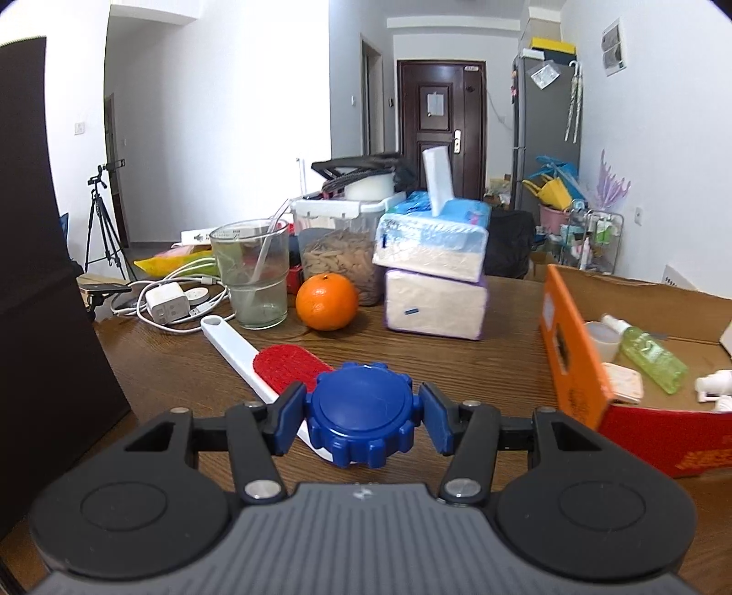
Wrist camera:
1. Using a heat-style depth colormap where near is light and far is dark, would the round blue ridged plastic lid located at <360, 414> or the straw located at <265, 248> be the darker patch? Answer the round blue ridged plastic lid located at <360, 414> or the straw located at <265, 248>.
the straw
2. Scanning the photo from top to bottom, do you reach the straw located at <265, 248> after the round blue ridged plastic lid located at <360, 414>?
no
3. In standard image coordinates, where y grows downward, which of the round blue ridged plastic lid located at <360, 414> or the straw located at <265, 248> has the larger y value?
the round blue ridged plastic lid
